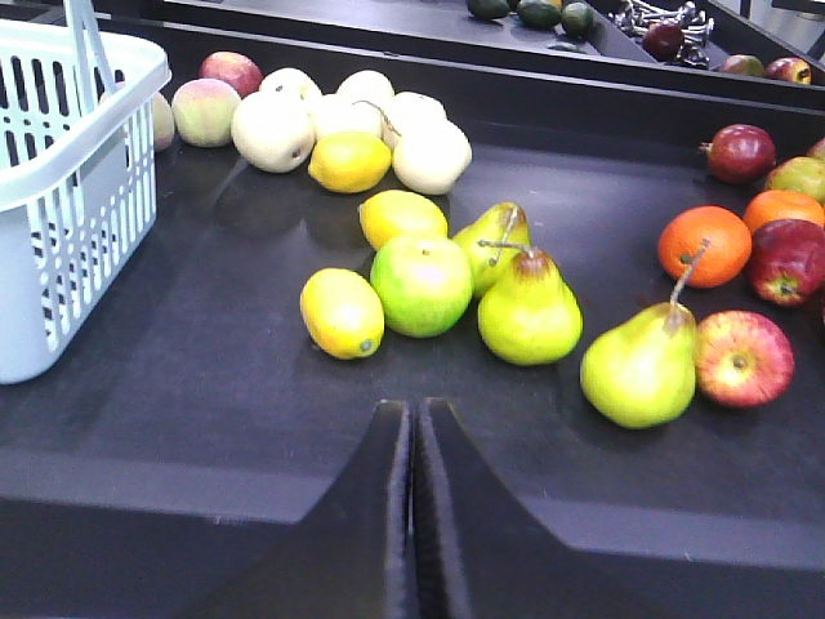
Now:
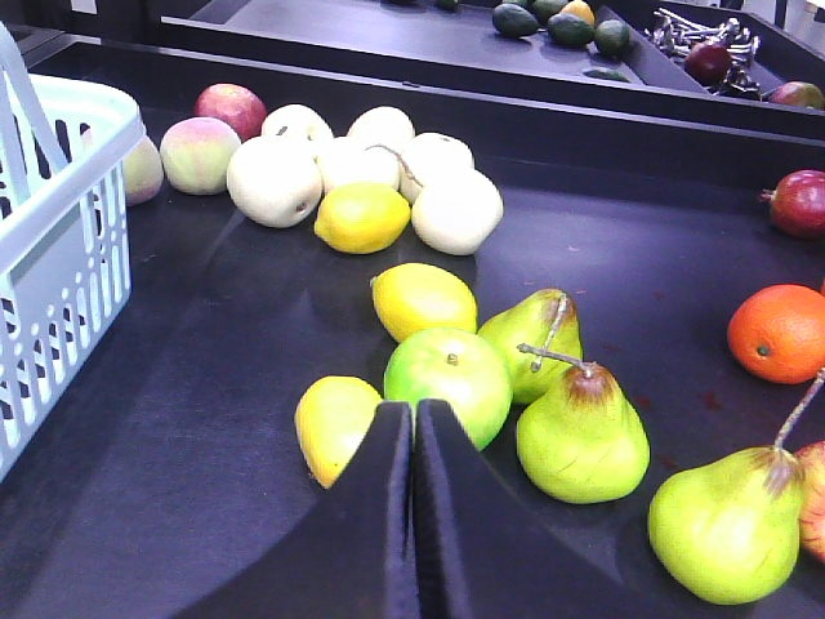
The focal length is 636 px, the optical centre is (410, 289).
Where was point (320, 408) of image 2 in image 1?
[318, 288]
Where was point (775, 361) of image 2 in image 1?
[694, 267]
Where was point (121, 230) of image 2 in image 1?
[150, 159]
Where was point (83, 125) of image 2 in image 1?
[117, 71]
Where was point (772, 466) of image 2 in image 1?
[669, 314]
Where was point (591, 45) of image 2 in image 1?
[558, 27]
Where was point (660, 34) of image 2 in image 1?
[622, 16]
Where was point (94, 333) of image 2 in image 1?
[131, 243]
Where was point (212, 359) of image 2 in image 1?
[227, 268]
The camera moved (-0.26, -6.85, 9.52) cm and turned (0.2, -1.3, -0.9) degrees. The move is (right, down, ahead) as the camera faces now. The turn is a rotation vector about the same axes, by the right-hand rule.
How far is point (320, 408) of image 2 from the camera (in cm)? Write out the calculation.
Same point in image 1: (318, 288)
Lens distortion: small
With the camera's turn undone = (318, 288) rotated by (-0.2, 1.3, 0.9) degrees = (333, 289)
Shift in y = 289 - 408 = -119 px
Pixels from centre = 289 - 289 = 0 px
Depth = (focal length * move down - pixels from centre * move ahead) / shift = (636 * (-6.85) - 0 * 9.52) / (-119) = (-4356.6 - 0) / (-119) = -4356.6 / (-119) = 36.6 cm
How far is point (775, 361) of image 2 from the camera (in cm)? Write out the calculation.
Same point in image 1: (694, 267)
Lens distortion: small
With the camera's turn undone = (694, 267) rotated by (-0.2, 1.3, 0.9) degrees = (712, 274)
Shift in y = 274 - 361 = -87 px
Pixels from centre = 274 - 289 = -15 px
Depth = (focal length * move down - pixels from centre * move ahead) / shift = (636 * (-6.85) - (-15) * 9.52) / (-87) = (-4356.6 - (-142.8)) / (-87) = -4213.8 / (-87) = 48.4 cm
